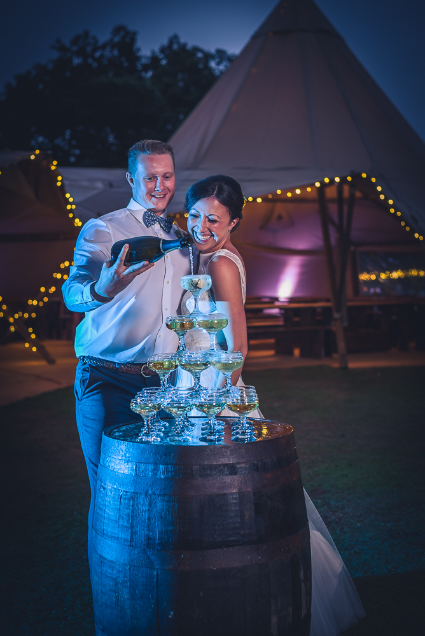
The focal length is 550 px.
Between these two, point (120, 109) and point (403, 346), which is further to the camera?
point (120, 109)

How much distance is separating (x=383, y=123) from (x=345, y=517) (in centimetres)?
812

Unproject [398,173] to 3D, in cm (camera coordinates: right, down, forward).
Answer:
(281, -218, 834)

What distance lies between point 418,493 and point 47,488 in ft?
8.05

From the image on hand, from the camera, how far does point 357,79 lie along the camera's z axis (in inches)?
397

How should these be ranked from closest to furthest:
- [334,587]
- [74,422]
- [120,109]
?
[334,587], [74,422], [120,109]

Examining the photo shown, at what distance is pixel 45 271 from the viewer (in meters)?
10.4

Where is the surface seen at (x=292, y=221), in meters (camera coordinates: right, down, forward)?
(1.90, -2.30, 13.10)

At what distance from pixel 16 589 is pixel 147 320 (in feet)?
4.58

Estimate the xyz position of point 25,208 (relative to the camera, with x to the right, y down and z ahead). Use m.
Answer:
(-3.23, -1.88, 9.50)

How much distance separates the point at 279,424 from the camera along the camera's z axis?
5.84ft

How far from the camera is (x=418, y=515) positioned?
3170 millimetres

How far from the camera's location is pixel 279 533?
147cm

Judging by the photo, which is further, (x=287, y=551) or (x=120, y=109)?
(x=120, y=109)

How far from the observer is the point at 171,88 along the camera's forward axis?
877 inches

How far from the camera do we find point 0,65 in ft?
82.0

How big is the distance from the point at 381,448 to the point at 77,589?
9.50 ft

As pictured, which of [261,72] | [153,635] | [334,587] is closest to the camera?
[153,635]

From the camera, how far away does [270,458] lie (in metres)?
1.49

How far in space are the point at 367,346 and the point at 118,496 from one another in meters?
10.3

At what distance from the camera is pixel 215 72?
23.5 metres

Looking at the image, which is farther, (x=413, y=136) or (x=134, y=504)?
(x=413, y=136)

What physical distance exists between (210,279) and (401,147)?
8.54m
